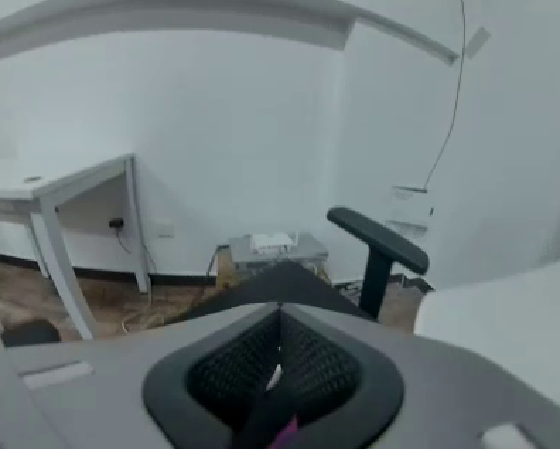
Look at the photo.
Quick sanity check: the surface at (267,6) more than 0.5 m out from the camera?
Yes
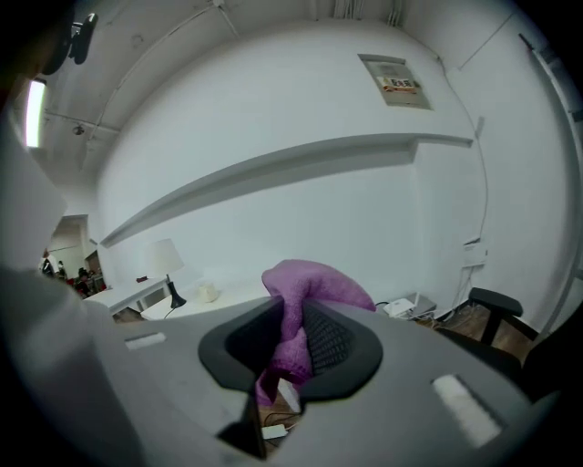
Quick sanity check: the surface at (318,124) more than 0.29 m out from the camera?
Yes
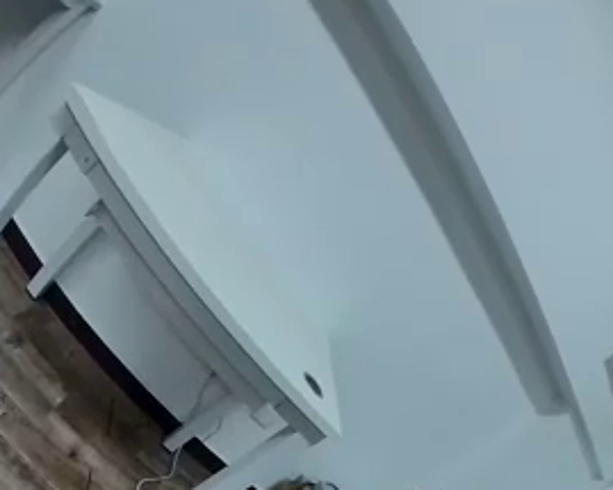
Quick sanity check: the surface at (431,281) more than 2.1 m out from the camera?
No
